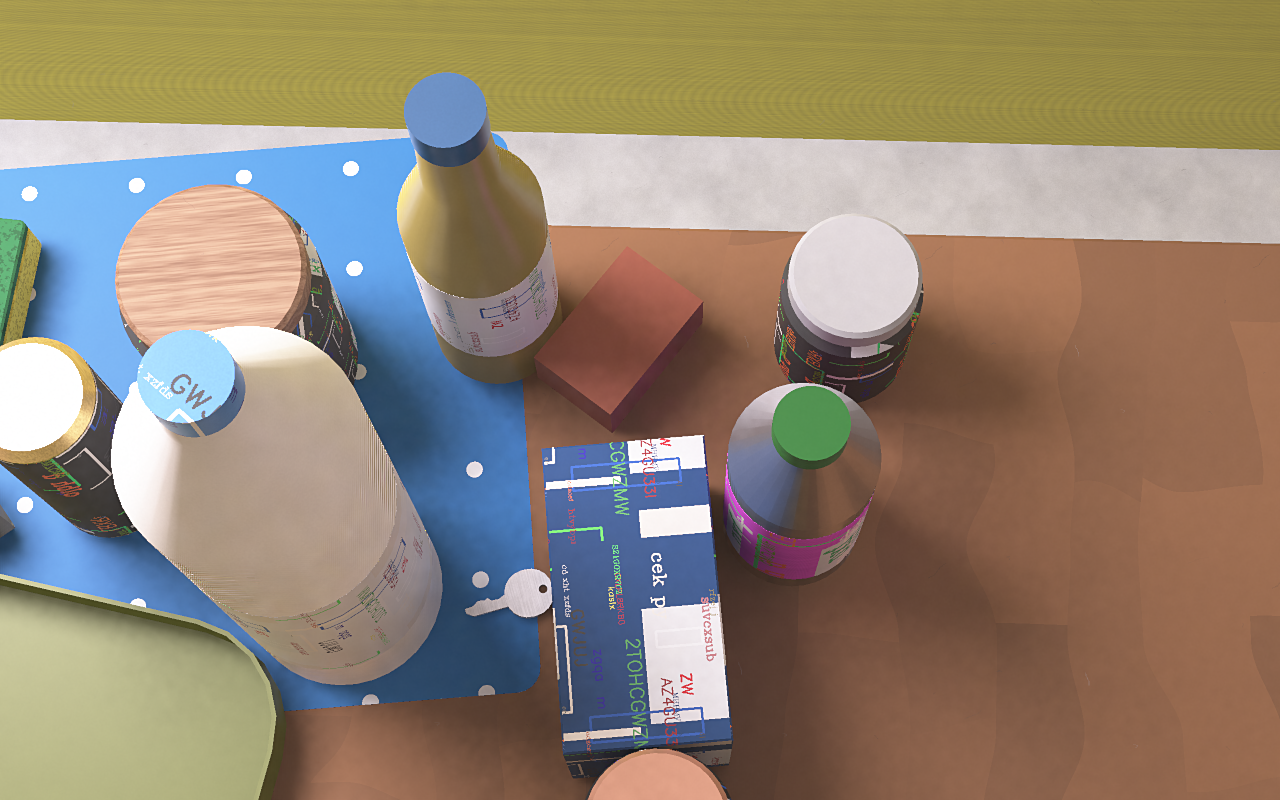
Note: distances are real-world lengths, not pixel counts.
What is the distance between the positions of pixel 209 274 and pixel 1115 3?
0.845m

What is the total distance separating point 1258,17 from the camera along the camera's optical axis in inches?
57.70

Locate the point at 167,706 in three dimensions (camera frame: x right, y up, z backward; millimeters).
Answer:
(-210, -136, -898)

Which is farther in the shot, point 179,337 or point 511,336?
point 511,336

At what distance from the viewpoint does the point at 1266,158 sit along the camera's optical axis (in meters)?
1.678

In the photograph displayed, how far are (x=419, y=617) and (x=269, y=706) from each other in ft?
0.276

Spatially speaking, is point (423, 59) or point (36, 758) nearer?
point (36, 758)

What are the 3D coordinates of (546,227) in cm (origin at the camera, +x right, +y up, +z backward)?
(-3.9, 7.1, -83.5)

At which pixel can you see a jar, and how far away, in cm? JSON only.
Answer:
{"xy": [848, 306], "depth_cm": 85.2}

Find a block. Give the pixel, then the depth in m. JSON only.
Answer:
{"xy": [619, 339], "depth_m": 0.918}

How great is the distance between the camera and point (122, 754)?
0.892 m

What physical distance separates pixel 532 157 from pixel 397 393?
774 mm

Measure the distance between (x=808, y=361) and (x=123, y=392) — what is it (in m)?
0.321

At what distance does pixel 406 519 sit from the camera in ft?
2.602

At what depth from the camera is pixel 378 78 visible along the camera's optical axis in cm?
161.0

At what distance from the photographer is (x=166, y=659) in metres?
0.904

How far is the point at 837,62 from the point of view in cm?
155.6

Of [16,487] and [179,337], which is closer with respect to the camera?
[179,337]

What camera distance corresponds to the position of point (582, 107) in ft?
5.407
